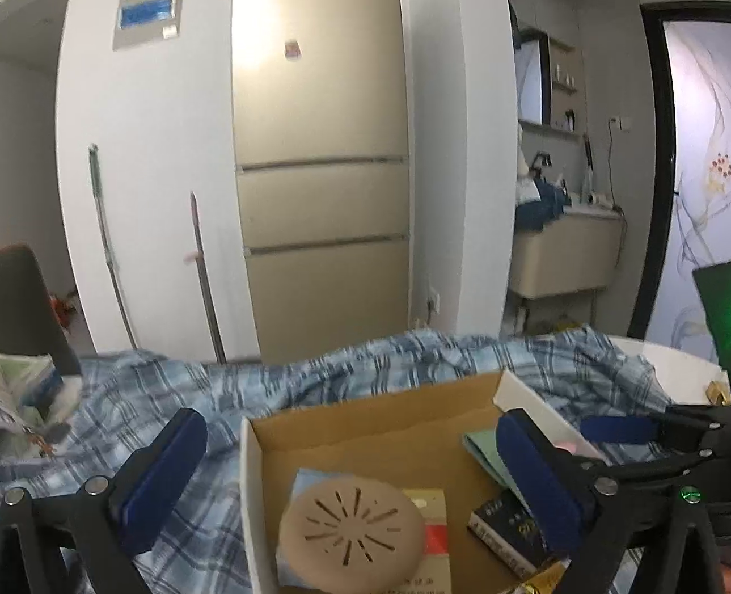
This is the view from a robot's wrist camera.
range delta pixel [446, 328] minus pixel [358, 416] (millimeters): 1210
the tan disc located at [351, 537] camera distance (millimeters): 156
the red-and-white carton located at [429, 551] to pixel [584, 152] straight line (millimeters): 2328
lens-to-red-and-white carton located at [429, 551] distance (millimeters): 159
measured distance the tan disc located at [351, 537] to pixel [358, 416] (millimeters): 124
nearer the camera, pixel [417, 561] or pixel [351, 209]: pixel [417, 561]
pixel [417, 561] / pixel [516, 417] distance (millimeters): 116
